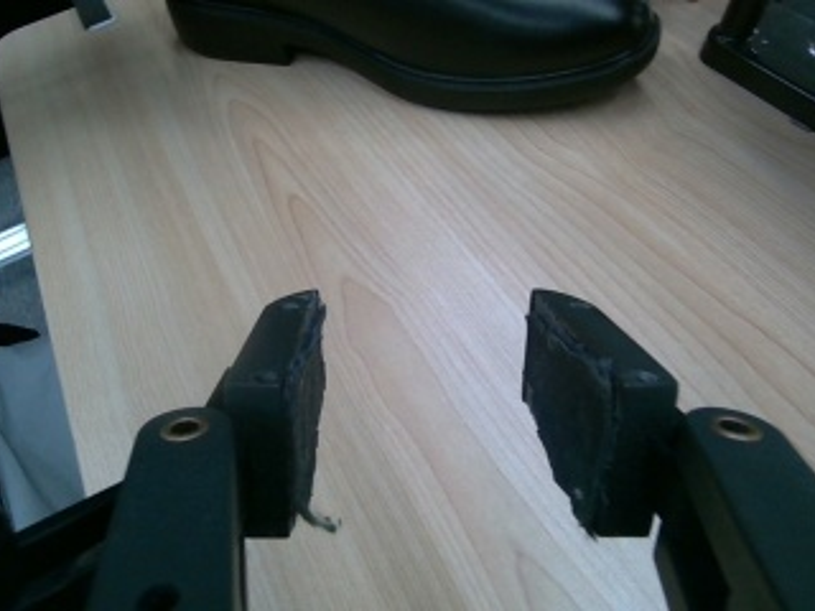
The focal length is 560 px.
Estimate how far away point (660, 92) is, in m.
0.284
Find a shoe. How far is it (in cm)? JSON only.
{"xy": [482, 57], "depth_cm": 26.9}
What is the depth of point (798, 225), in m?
0.233
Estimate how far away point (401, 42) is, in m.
0.283
